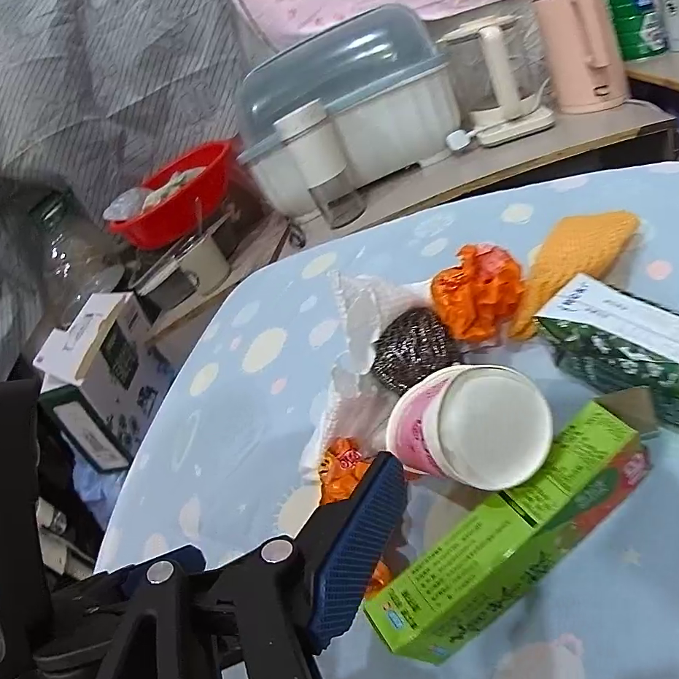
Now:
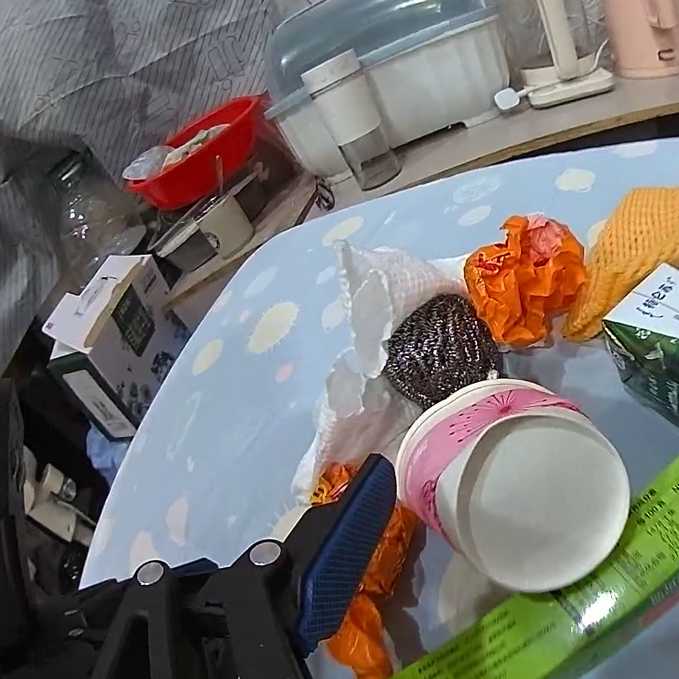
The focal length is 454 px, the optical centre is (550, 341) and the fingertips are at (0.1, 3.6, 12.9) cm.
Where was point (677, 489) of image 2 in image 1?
[588, 422]
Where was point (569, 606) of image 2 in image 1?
[518, 507]
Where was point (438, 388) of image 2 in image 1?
[415, 377]
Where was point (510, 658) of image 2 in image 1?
[479, 550]
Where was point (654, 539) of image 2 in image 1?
[574, 457]
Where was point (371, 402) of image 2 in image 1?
[364, 391]
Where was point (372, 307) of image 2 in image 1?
[363, 317]
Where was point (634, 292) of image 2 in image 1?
[557, 295]
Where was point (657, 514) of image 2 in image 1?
[575, 440]
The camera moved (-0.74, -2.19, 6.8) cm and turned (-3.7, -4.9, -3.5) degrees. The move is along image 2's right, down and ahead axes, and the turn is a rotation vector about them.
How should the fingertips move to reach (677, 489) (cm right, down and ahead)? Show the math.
Match in image 1: (588, 422)
Lens distortion: too large to triangulate
Depth by eye ≈ 13.7 cm
Right of the camera ≈ 4.1 cm
Down from the camera ≈ 4.8 cm
From the fingertips = (right, down, depth) − fingertips = (4.1, 4.8, 13.7) − (0.1, 3.6, 12.9) = (4.0, 1.2, 0.8) cm
Between the fingers? maybe
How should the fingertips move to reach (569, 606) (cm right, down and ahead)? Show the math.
Match in image 1: (518, 507)
Lens distortion: too large to triangulate
Depth by eye ≈ 12.1 cm
Right of the camera ≈ 0.6 cm
Down from the camera ≈ 8.1 cm
From the fingertips = (right, down, depth) − fingertips = (0.6, 8.1, 12.1) − (0.1, 3.6, 12.9) = (0.5, 4.5, -0.8) cm
Between the fingers? no
